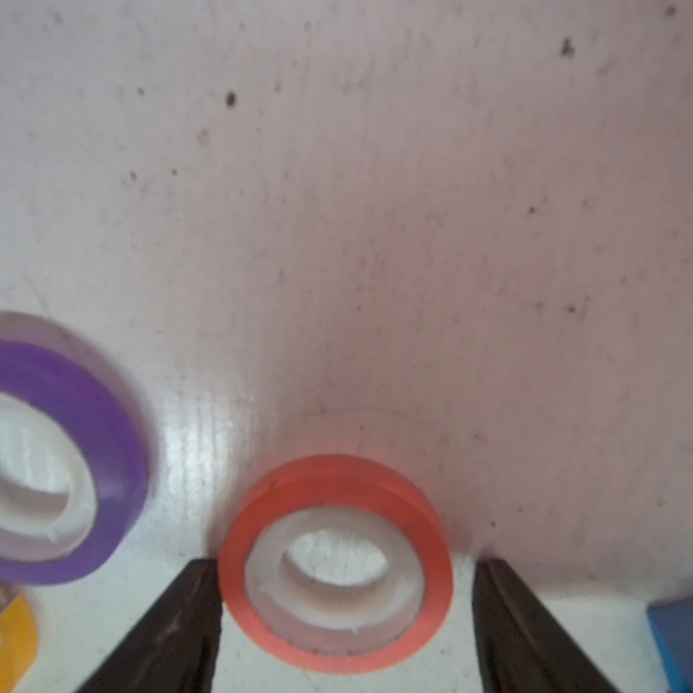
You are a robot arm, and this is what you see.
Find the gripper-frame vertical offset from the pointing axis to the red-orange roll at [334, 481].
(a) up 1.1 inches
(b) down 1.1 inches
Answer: (a) up 1.1 inches
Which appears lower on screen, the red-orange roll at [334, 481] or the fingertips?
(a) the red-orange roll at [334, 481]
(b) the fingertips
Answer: (b) the fingertips
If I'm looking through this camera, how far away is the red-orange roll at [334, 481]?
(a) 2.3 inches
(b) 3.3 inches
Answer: (b) 3.3 inches
